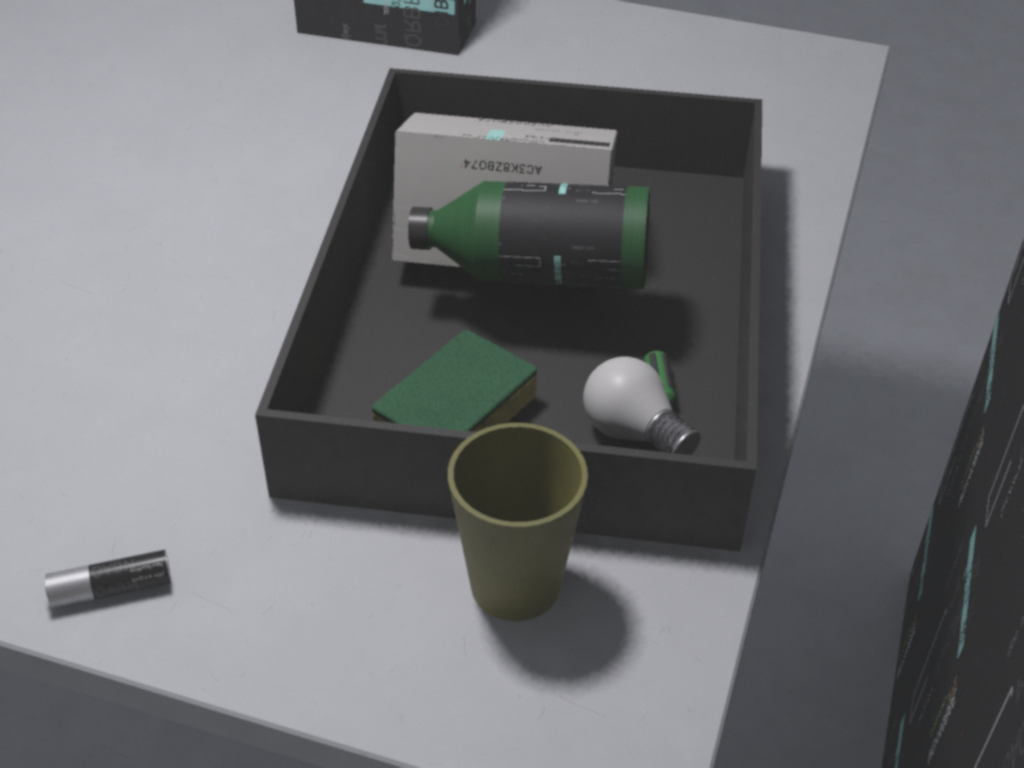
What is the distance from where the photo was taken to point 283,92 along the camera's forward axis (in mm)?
1221

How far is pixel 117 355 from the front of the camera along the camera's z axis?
38.28 inches

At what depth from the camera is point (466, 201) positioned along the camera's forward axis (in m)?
0.933

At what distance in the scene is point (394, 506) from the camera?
86.7 cm

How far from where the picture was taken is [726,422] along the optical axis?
92.6 cm

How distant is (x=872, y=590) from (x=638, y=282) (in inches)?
38.03

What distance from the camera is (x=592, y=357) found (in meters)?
0.971

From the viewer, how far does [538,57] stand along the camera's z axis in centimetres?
126.8

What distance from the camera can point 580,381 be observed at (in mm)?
954

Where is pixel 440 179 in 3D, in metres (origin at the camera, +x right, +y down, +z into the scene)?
(-0.051, -0.146, 0.981)

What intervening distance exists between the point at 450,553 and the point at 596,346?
211mm

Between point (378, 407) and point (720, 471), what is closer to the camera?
point (720, 471)

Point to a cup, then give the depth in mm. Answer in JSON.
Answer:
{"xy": [516, 491], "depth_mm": 815}

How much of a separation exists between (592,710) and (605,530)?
0.416 ft

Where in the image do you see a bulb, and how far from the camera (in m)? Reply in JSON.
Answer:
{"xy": [636, 407], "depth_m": 0.876}

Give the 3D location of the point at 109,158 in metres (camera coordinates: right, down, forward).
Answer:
(-0.336, -0.188, 1.146)

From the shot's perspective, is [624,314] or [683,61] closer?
[624,314]

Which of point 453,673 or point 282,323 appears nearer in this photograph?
point 453,673

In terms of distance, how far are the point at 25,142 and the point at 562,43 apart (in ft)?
1.607
